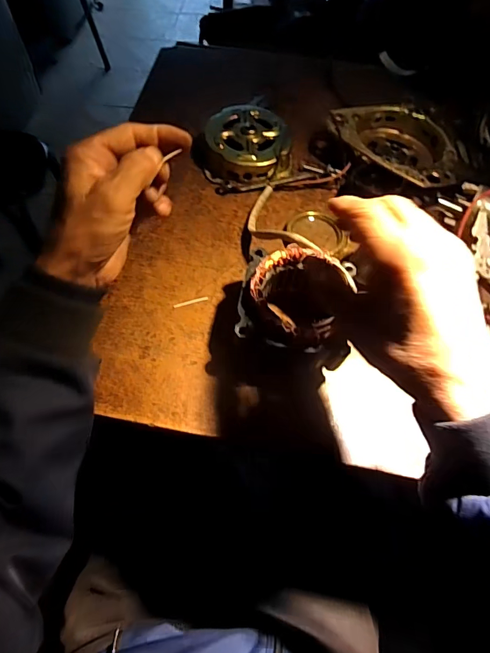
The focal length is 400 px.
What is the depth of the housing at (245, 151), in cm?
51.0
